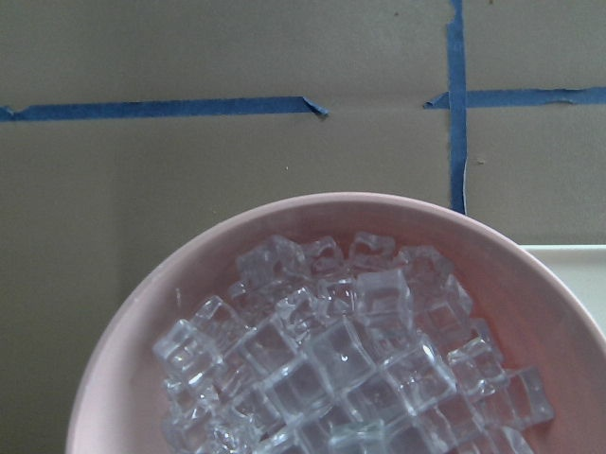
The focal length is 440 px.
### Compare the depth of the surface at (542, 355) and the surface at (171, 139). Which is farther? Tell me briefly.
The surface at (171, 139) is the farther one.

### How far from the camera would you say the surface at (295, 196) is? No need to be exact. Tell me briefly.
Somewhere near 26 cm.

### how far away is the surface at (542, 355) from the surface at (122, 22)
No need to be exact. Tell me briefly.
About 29 cm, straight-line.

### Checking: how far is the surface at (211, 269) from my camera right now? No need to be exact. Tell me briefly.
19 cm from the camera.

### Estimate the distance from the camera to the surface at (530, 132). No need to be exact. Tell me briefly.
Depth: 26 cm.

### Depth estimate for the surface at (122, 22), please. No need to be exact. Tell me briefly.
About 27 cm.

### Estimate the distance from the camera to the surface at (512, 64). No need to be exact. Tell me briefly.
Maybe 26 cm.

